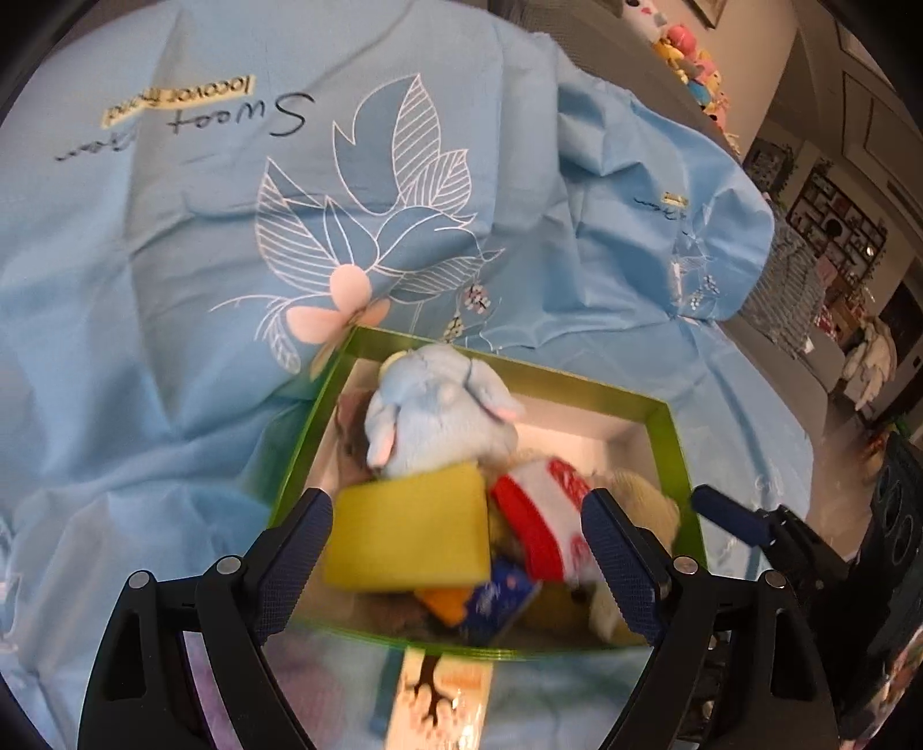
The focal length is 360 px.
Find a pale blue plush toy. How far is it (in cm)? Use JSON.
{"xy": [440, 409], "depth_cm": 19.2}
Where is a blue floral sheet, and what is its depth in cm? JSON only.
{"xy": [229, 183], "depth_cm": 14.2}
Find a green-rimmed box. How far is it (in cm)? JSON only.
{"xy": [597, 426], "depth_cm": 30.6}
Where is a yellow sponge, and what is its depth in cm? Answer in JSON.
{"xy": [411, 532], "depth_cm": 17.3}
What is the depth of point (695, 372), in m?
0.461
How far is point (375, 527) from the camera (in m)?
0.181
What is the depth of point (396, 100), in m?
0.164
